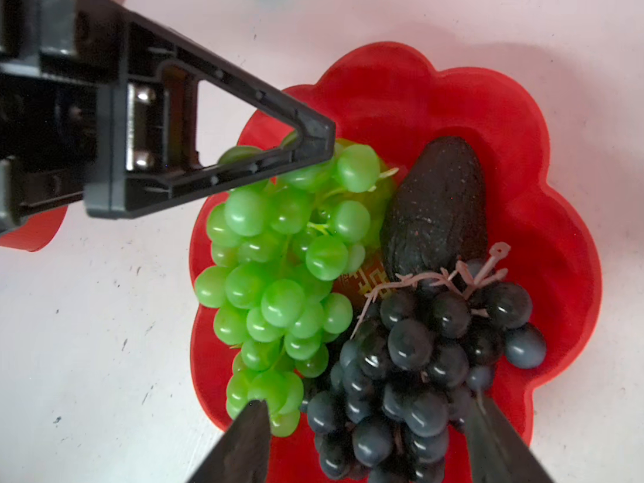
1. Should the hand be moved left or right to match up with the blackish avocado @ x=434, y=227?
right
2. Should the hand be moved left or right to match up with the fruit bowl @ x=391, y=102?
right
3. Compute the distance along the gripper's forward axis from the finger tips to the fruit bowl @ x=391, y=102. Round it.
21cm
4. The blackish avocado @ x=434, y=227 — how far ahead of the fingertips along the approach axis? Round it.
12cm
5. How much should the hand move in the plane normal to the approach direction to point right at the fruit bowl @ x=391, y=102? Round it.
right 1cm, then up 2cm
